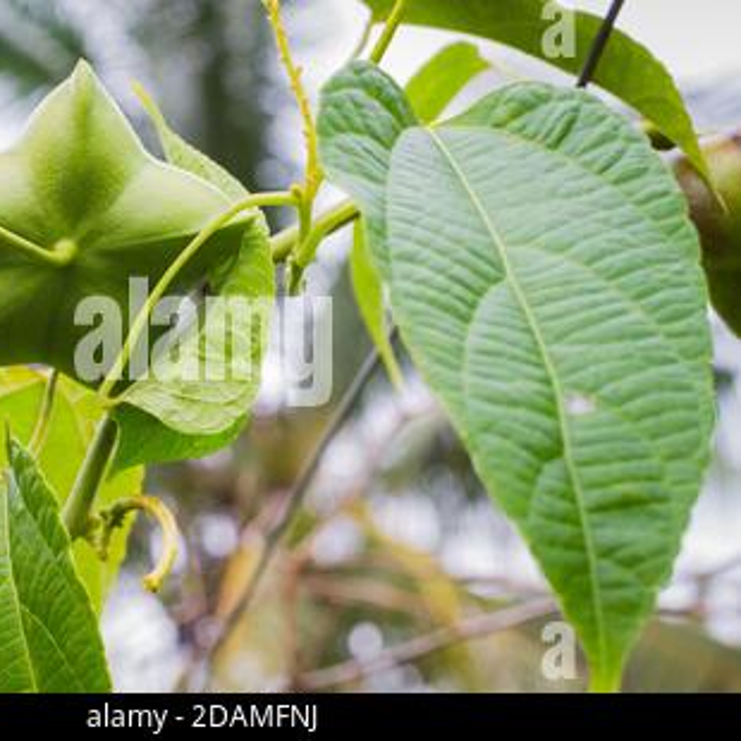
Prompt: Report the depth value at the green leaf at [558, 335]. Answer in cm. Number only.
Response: 35.3

